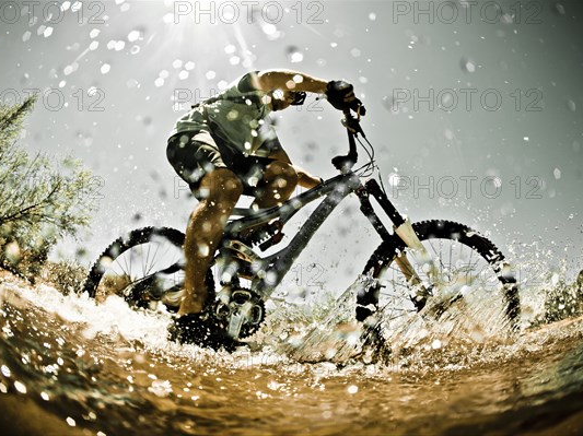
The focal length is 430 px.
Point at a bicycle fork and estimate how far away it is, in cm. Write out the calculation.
Position in the image: (403, 234)
Edge pixels: (366, 183), (428, 294)
Size in pixels = √((428 − 366)² + (294 − 183)²) = 127 px
Physical size ≈ 52.1 cm
Depth = focal length × physical size / size in pixels = 430 × 52.1 / 127 = 176.4 cm
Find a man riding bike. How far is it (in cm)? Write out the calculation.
Position in the image: (237, 160)
Edge pixels: (178, 315), (286, 72)
Size in pixels = √((286 − 178)² + (315 − 72)²) = 266 px
Physical size ≈ 108.9 cm
Depth = focal length × physical size / size in pixels = 430 × 108.9 / 266 = 176.0 cm
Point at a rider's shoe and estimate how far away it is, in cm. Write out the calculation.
Position in the image: (200, 332)
Edge pixels: (172, 323), (236, 343)
Size in pixels = √((236 − 172)² + (343 − 323)²) = 67 px
Physical size ≈ 26.1 cm
Depth = focal length × physical size / size in pixels = 430 × 26.1 / 67 = 167.5 cm
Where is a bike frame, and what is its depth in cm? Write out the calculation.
Position in the image: (305, 233)
Edge pixels: (218, 257), (384, 193)
Size in pixels = √((384 − 218)² + (257 − 193)²) = 178 px
Physical size ≈ 73.7 cm
Depth = focal length × physical size / size in pixels = 430 × 73.7 / 178 = 178.0 cm
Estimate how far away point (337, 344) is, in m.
1.674
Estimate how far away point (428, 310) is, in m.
1.706
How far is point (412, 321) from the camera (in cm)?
170.4
